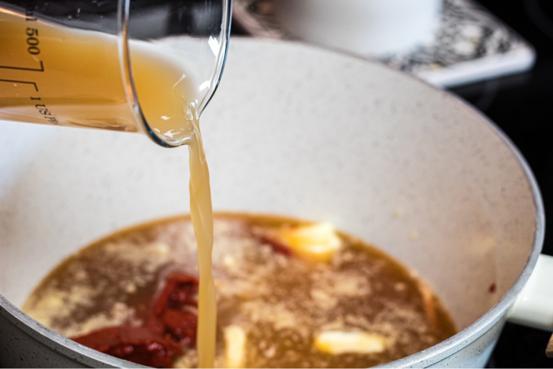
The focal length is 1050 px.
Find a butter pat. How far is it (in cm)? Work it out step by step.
Pixel: (349, 342)
Edges: (315, 341), (385, 343)
Size in the image = √((385 − 315)² + (343 − 341)²) = 70 px
Physical size ≈ 3.4 cm
Distance from the camera = focal length × physical size / size in the image = 1050 × 3.4 / 70 = 51.0 cm
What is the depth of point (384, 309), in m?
0.53
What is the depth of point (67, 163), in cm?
54.9
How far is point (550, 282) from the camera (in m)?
0.42
